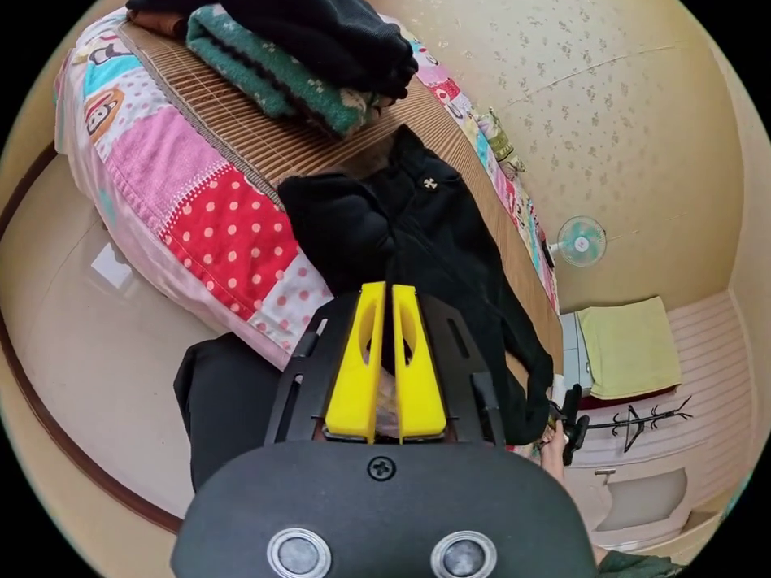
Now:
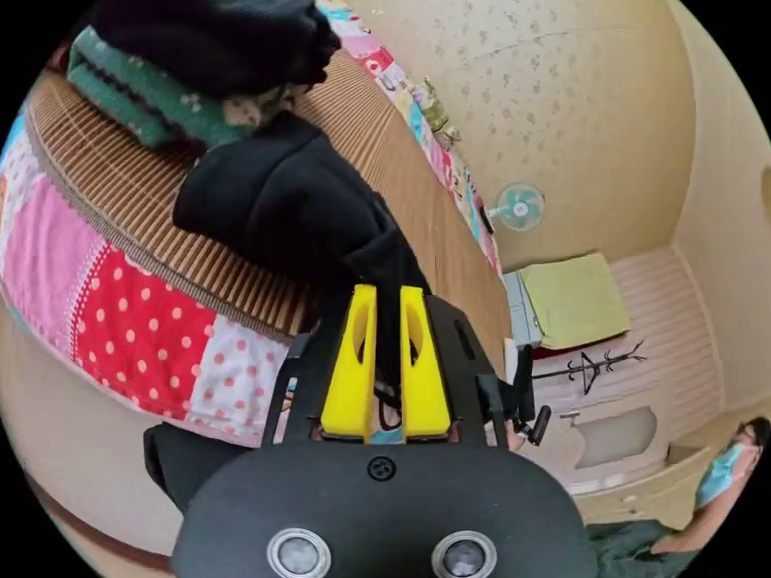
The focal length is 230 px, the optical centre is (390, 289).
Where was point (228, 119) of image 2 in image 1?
[345, 101]
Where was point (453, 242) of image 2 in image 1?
[512, 263]
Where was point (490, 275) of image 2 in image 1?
[548, 308]
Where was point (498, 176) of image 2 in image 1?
[561, 211]
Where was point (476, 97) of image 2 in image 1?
[539, 129]
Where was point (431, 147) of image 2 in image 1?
[496, 175]
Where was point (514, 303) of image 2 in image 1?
[569, 346]
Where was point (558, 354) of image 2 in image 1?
[606, 405]
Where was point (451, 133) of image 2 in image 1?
[515, 163]
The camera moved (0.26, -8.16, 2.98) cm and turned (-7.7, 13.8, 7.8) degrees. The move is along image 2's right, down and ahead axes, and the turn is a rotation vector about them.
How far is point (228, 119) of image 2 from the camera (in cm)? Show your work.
Same point in image 1: (345, 101)
Lens distortion: too large to triangulate
Depth by eye ≈ 11.4 cm
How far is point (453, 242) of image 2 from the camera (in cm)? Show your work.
Same point in image 1: (512, 263)
Lens distortion: too large to triangulate
Depth by eye ≈ 78.4 cm
